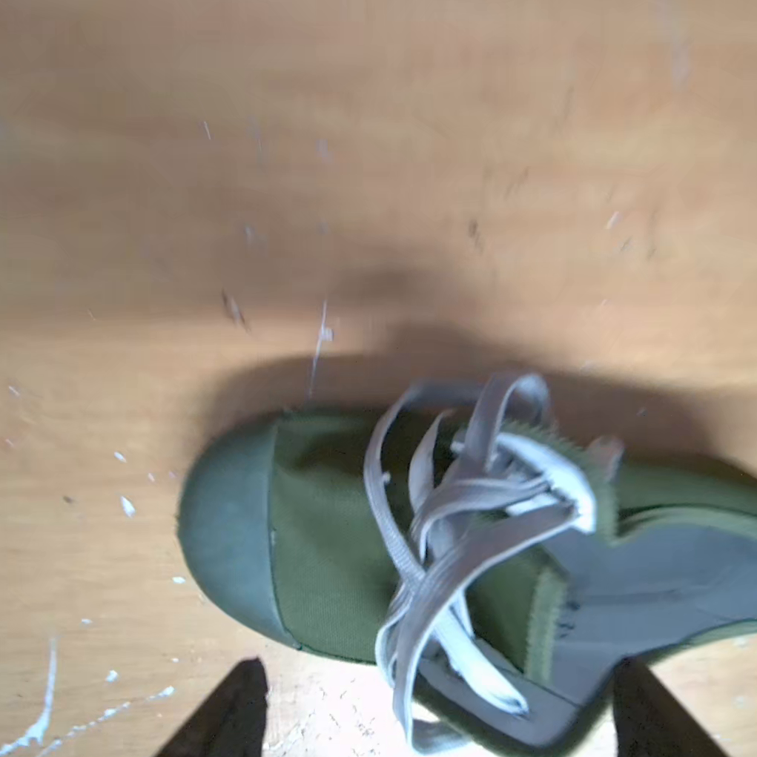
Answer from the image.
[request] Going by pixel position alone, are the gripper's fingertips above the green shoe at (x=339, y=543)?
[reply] No.
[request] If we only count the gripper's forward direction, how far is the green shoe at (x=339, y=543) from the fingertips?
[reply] Ignoring sideways offset, the green shoe at (x=339, y=543) is ahead of the fingertips along the gripper's pointing direction by 3.2 inches.
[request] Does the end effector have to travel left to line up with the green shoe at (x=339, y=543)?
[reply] Yes.
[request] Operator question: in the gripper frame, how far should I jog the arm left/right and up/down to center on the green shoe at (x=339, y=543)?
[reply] In the gripper frame, pointing the fingers straight at the green shoe at (x=339, y=543) calls for a shift of 1.3 inches left and 1.6 inches down.
